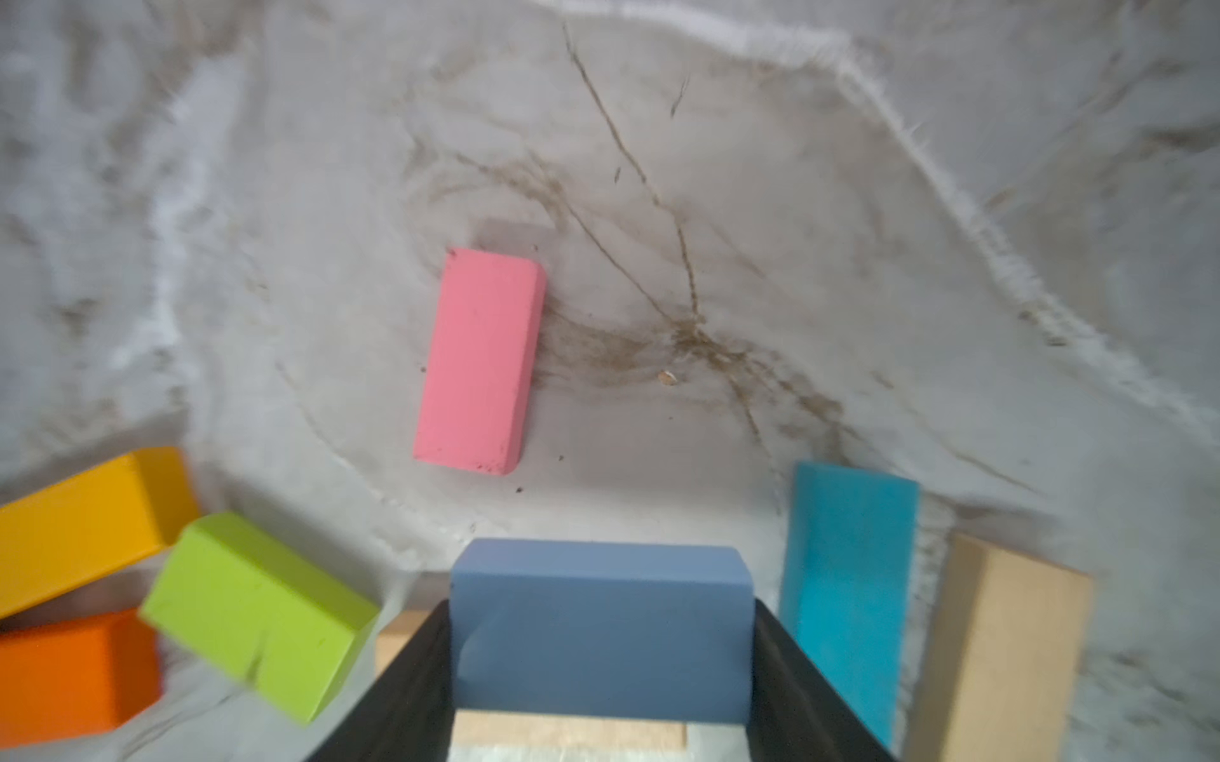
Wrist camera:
Hey, which is nearer the camera, the grey-blue block located at column 600, row 627 or the pink block located at column 478, row 362?
Answer: grey-blue block
How far is the green block located at column 258, row 613 from where the picture was taken (inches)? A rough figure will do. Number only.
Answer: 5
Does the pink block located at column 478, row 362 measure less than 3 in from side to side? Write 1 for yes and 0 for no.
Answer: 1
